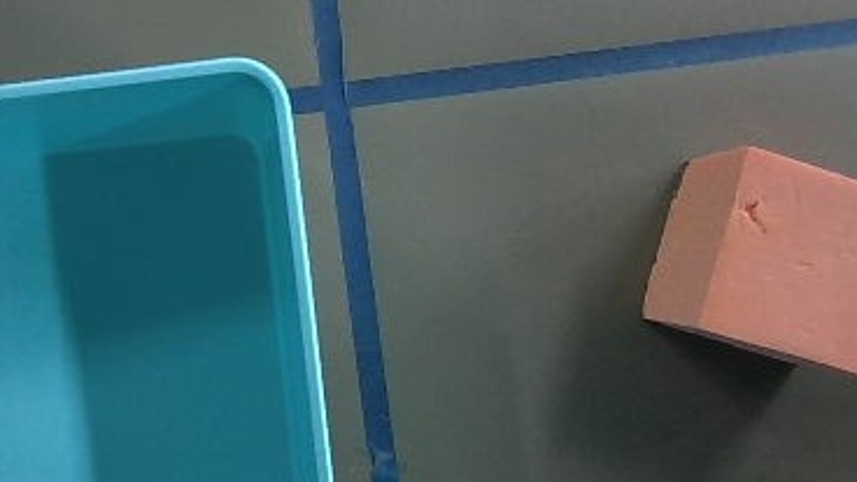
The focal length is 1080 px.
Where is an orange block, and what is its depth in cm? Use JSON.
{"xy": [788, 257], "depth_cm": 34.7}
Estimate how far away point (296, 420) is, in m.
0.39
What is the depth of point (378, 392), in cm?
40.1
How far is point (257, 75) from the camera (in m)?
0.30
